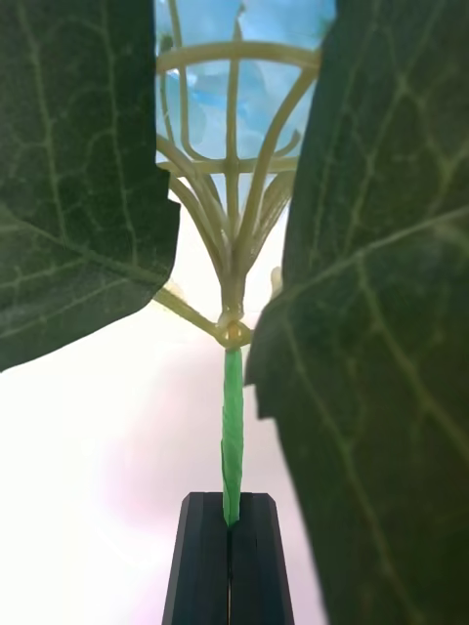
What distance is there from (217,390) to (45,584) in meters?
0.150

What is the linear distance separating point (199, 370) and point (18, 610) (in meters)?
0.169

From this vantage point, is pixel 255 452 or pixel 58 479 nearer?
pixel 58 479

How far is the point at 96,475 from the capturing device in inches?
9.25

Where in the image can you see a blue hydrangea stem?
[231, 431]

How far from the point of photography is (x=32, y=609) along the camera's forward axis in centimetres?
21.6

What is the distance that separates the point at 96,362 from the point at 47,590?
0.133 metres

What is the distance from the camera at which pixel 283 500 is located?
26.1 centimetres

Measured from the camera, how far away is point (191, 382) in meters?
0.258

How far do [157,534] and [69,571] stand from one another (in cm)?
5.3

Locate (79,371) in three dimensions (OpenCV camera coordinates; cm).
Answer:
(-9.7, 3.7, 24.2)

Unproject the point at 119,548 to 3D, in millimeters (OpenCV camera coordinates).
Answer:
(-69, 144, 232)

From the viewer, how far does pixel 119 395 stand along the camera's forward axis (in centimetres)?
24.6

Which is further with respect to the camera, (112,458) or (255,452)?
(255,452)

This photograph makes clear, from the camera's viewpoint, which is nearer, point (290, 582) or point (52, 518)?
point (52, 518)

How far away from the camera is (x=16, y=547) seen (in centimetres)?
21.9

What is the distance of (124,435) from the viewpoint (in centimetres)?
24.3

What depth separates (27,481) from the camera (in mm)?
225
